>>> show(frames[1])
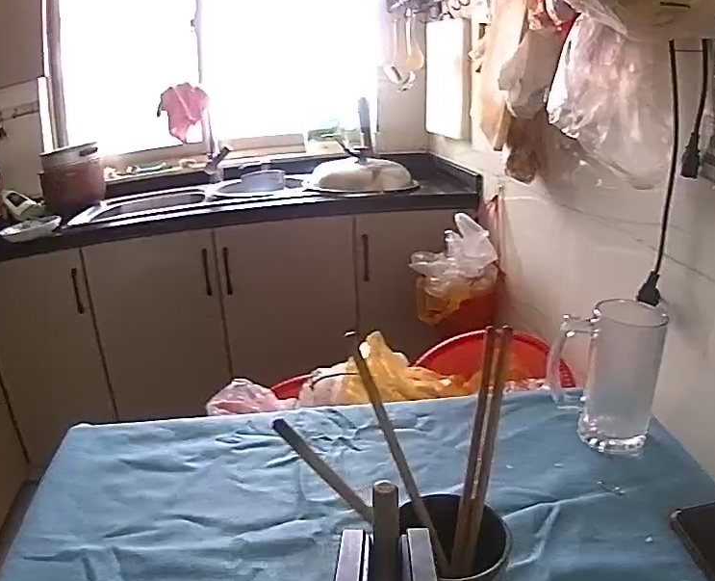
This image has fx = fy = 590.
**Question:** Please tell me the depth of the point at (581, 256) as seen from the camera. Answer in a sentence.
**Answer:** The depth of the point at (581, 256) is 1.06 meters.

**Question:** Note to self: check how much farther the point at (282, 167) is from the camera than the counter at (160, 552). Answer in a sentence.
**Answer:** The camera's distance to the point at (282, 167) is greater than its distance to the counter at (160, 552) by 1.53 meters.

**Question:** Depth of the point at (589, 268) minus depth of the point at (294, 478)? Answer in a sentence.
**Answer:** The difference in camera distance, the point at (589, 268) minus the point at (294, 478), is 0.46 meters.

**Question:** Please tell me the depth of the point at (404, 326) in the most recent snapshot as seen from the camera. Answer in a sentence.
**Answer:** Looking through the camera, the point at (404, 326) in the most recent snapshot is about 1.68 meters away.

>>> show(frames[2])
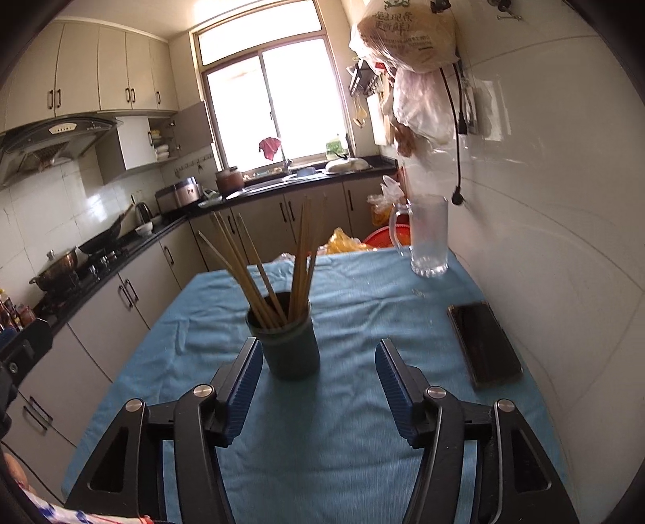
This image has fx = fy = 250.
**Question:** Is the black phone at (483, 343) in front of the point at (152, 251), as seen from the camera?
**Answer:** yes

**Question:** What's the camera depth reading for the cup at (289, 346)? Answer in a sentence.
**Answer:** From the viewpoint of this photo, the cup at (289, 346) is 0.29 meters away.

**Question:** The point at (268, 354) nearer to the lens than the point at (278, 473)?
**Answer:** no

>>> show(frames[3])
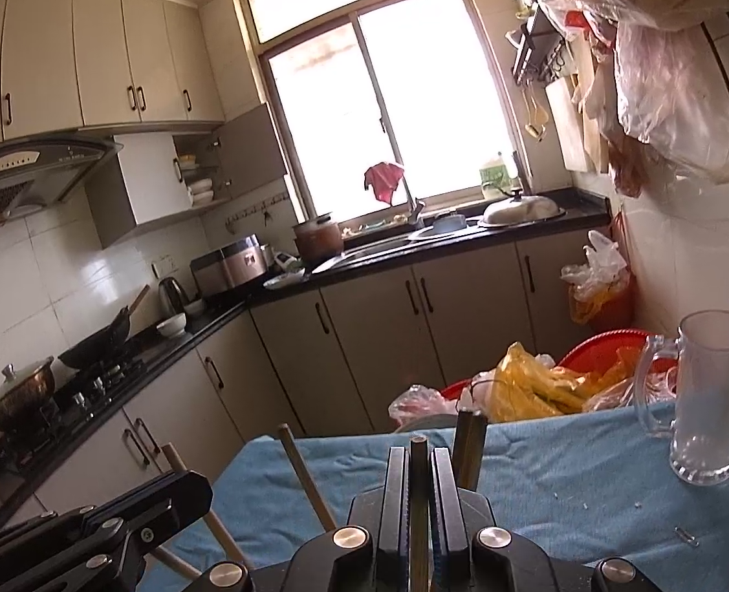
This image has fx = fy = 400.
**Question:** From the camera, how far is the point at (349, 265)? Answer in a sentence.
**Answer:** The camera is separated from the point at (349, 265) by 1.51 meters.

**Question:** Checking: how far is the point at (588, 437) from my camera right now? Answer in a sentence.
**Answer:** The image puts the point at (588, 437) at a depth of 0.37 meters.

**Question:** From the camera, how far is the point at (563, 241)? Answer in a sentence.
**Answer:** The point at (563, 241) lies at roughly 1.20 meters from the camera.

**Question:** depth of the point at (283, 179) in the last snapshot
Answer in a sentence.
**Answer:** The estimated depth of the point at (283, 179) in the last snapshot from the camera is 2.04 meters.

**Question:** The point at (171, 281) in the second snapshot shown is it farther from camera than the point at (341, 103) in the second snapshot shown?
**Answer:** no

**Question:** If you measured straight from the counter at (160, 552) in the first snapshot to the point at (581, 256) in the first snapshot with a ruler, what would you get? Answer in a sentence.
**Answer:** The counter at (160, 552) in the first snapshot and the point at (581, 256) in the first snapshot are 0.89 meters apart.

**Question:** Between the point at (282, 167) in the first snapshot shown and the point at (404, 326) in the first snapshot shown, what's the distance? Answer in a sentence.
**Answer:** The 3D distance between the point at (282, 167) in the first snapshot shown and the point at (404, 326) in the first snapshot shown comes to 0.72 meters.

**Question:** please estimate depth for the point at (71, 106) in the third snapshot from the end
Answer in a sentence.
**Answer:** Judging by eye, the point at (71, 106) in the third snapshot from the end is 1.97 meters from the camera.

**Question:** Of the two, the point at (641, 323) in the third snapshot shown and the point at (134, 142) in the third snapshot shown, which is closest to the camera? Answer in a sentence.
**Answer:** The nearer to the camera, of the point at (641, 323) in the third snapshot shown and the point at (134, 142) in the third snapshot shown, is the point at (641, 323) in the third snapshot shown.

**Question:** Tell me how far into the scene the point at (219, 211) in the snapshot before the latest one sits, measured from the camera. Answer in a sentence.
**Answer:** The distance between the camera and the point at (219, 211) in the snapshot before the latest one comes out to 1.54 meters.

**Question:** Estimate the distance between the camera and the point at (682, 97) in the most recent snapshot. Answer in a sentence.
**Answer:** The depth of the point at (682, 97) in the most recent snapshot is 0.36 meters.

